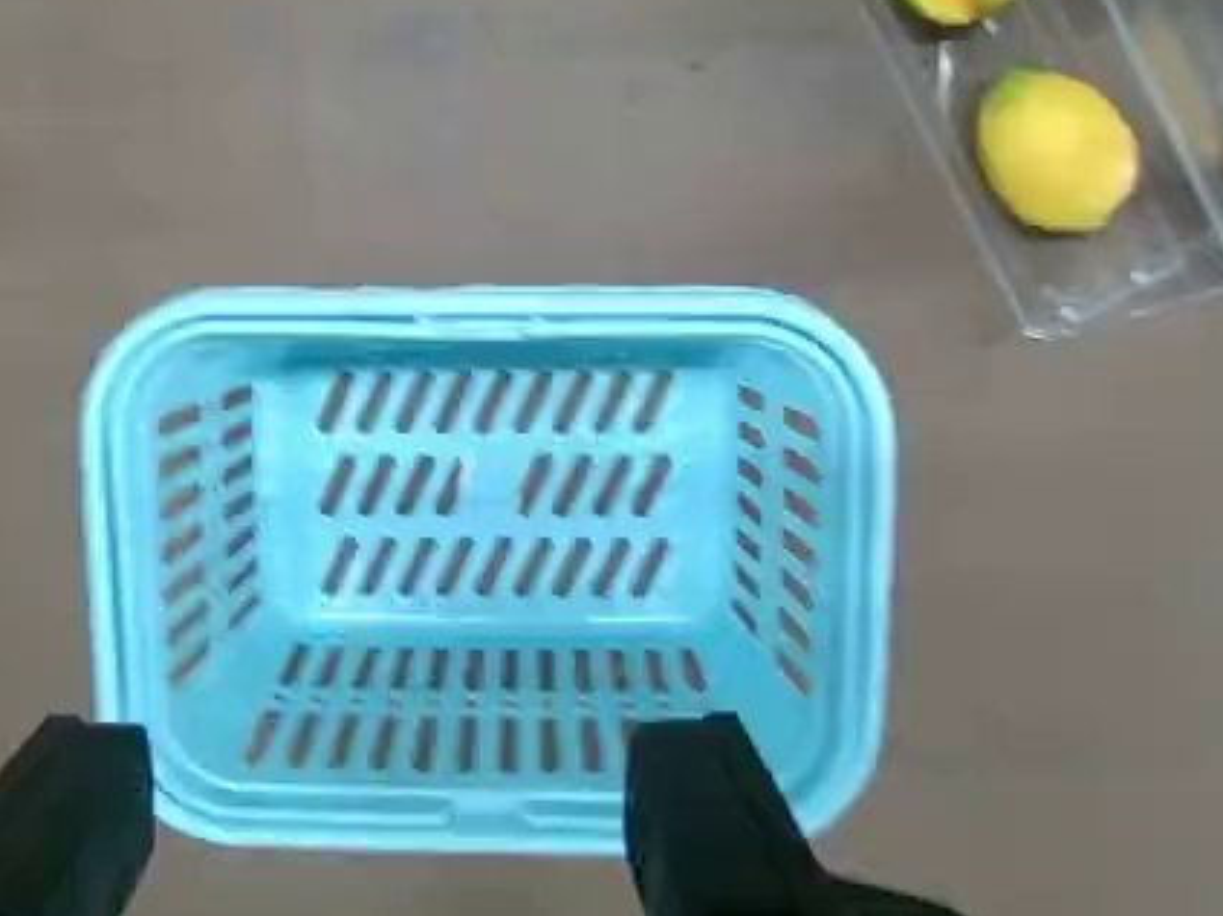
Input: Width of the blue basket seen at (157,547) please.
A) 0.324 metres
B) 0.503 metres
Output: A)
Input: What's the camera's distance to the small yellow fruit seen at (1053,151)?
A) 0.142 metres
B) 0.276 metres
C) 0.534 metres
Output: C)
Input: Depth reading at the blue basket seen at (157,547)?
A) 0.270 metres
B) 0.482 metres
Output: B)
